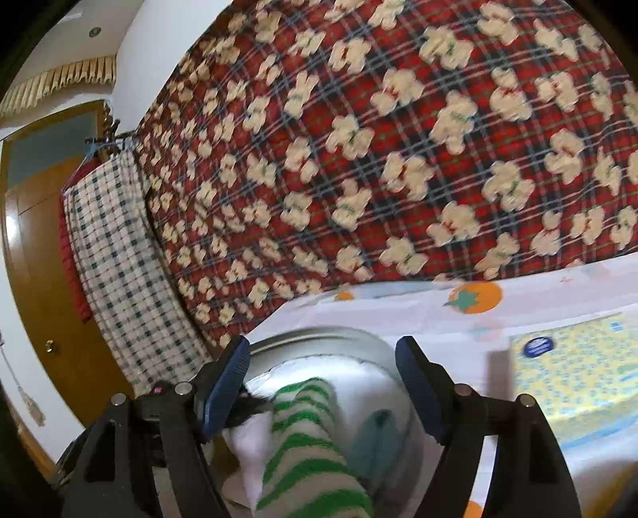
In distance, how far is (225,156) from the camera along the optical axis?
1.511 feet

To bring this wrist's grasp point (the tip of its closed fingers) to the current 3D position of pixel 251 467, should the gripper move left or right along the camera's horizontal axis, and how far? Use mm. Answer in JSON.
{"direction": "left", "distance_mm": 56}

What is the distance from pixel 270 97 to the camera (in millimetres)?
351

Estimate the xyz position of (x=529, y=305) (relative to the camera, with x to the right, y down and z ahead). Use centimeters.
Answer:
(27.3, 4.0, 23.4)

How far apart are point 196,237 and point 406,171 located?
25.89 inches

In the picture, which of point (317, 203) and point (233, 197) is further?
point (233, 197)

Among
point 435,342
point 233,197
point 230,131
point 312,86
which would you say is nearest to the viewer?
point 435,342

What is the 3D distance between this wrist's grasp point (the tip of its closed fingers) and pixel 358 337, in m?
0.122

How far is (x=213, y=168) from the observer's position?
0.496 metres

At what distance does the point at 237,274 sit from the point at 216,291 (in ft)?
0.426

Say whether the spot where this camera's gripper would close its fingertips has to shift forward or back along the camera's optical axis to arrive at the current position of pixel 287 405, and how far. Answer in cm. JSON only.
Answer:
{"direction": "forward", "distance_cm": 5.9}

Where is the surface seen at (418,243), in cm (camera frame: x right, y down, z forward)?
(14.8, -4.8, 35.2)

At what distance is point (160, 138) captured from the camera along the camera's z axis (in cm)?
58.6

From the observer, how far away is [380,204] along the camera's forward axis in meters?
0.349

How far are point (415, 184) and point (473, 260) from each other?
0.477 ft

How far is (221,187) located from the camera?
1.651 ft

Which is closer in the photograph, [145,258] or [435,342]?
[435,342]

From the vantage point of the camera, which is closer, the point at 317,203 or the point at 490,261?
the point at 490,261

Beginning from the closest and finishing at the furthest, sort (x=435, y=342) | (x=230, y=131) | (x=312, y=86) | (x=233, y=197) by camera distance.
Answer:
(x=435, y=342) < (x=312, y=86) < (x=230, y=131) < (x=233, y=197)

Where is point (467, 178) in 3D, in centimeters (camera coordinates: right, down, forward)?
(19.5, -12.9, 26.7)

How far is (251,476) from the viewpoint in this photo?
136 mm

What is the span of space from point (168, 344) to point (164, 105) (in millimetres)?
835

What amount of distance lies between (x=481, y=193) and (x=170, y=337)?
3.305ft

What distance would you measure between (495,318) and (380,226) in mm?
218

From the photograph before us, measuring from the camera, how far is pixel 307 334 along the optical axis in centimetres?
29.3

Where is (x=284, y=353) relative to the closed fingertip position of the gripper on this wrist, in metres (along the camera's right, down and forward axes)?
(-0.050, 0.068, 0.181)

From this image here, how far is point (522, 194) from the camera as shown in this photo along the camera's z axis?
0.233m
